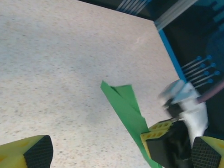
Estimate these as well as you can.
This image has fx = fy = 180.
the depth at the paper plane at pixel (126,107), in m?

0.309

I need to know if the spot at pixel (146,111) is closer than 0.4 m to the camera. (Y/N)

N

